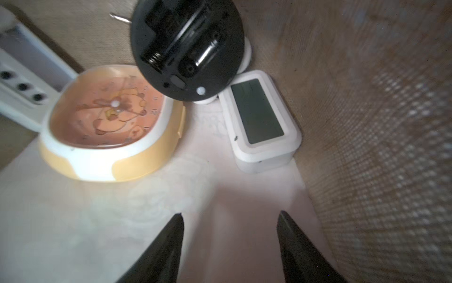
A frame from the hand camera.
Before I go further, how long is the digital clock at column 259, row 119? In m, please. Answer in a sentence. From one end to the other, the digital clock at column 259, row 119 is roughly 0.089 meters.
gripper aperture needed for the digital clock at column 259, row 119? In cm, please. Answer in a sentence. For the digital clock at column 259, row 119, the width is 5.7 centimeters.
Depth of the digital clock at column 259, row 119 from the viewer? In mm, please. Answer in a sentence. In camera coordinates, the digital clock at column 259, row 119 has a depth of 137 millimeters.
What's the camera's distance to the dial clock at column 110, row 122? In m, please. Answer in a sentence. The distance from the camera to the dial clock at column 110, row 122 is 0.135 meters.
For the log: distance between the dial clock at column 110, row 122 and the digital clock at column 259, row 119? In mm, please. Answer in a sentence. A straight line from the dial clock at column 110, row 122 to the digital clock at column 259, row 119 would be 127 millimeters long.
